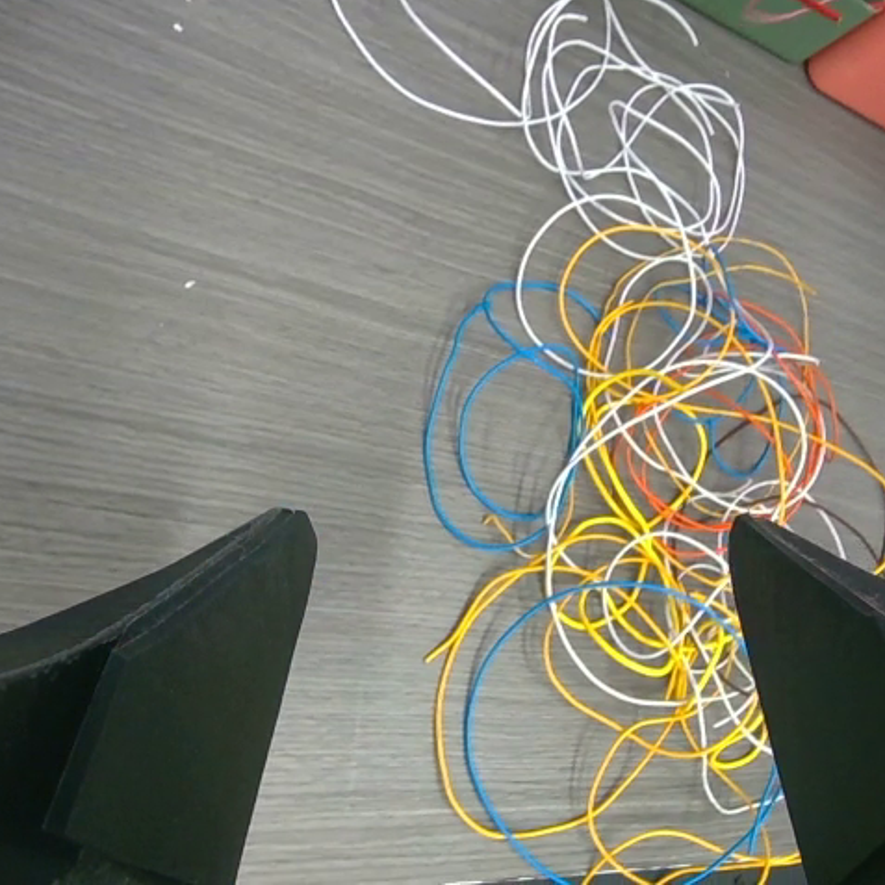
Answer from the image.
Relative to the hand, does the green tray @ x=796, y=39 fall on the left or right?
Right
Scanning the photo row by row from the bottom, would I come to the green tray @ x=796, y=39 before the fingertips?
No
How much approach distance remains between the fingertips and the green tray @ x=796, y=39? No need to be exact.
38 centimeters
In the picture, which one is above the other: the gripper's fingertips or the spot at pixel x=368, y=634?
The gripper's fingertips
